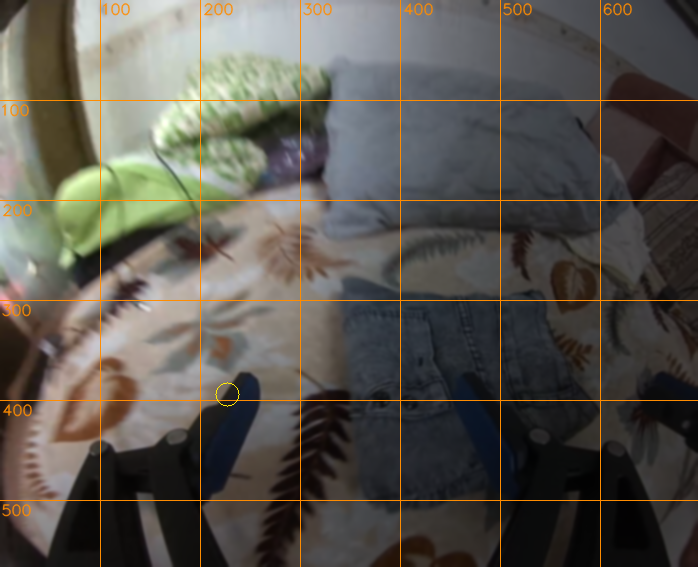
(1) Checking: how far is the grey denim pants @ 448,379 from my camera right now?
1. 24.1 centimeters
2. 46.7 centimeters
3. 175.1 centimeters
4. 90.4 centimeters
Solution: 1
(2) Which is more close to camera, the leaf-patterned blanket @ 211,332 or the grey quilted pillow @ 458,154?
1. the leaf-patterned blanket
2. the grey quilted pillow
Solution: 1
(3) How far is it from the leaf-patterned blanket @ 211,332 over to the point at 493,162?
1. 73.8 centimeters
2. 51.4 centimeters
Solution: 2
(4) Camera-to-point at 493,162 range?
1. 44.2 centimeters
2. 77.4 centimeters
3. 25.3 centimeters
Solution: 1
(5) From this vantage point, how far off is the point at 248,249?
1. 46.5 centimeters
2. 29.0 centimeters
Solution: 1
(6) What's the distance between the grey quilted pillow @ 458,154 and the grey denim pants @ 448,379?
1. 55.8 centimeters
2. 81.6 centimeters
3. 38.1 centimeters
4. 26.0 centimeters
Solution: 3
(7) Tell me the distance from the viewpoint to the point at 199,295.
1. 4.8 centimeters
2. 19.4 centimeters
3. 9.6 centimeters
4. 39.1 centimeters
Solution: 4
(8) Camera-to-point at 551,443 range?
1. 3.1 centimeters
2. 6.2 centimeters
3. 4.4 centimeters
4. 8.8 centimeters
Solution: 2
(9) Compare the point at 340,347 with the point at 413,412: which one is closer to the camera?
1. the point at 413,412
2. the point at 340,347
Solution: 1
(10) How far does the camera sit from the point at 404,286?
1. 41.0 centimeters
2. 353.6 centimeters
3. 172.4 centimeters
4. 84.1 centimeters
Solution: 1
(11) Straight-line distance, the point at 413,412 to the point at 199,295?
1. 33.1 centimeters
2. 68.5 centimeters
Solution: 1
